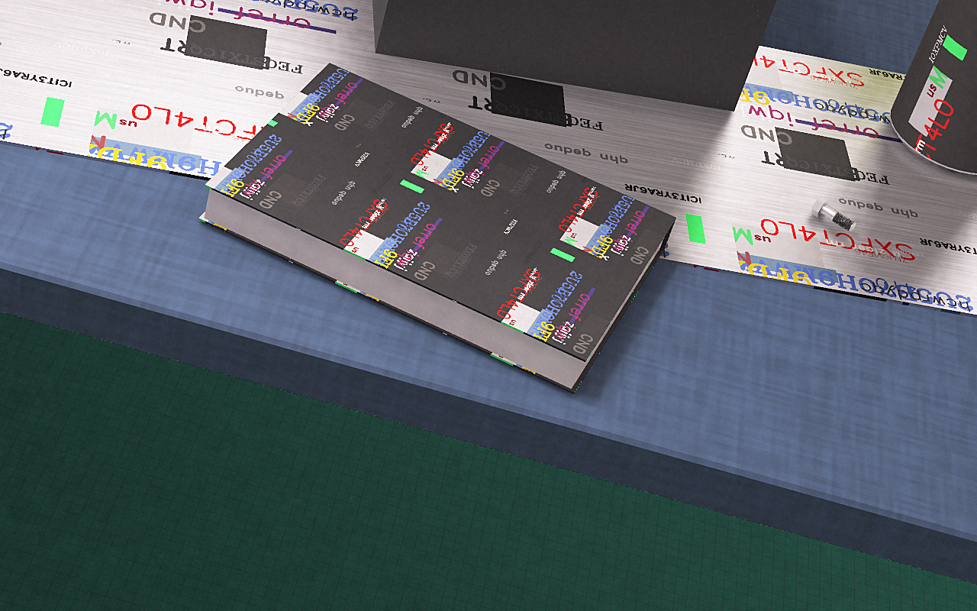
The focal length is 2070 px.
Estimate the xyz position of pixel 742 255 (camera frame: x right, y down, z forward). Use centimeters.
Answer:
(12.6, -2.5, 102.7)

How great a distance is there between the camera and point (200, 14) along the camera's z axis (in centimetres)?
107.5

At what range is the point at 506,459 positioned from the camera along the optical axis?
2.026m

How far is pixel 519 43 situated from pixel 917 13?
310 millimetres

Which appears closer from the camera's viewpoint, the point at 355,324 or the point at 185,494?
the point at 355,324

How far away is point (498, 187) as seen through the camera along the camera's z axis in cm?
98.6

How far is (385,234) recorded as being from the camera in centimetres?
93.6

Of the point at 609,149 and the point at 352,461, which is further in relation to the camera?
the point at 352,461

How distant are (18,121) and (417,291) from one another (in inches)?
8.30

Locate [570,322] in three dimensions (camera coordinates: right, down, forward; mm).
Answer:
(37, 8, 920)

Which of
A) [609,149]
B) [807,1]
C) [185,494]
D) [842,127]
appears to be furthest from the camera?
[185,494]

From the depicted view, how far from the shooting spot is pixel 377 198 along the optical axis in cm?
95.6

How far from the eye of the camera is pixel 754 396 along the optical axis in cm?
94.7

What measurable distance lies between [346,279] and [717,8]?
279 mm

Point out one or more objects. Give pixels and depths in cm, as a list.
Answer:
- bolt (831, 214): 106.3 cm

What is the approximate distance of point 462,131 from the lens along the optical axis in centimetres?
101.4

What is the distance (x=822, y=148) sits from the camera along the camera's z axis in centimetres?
112.1

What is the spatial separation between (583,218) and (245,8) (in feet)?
0.768
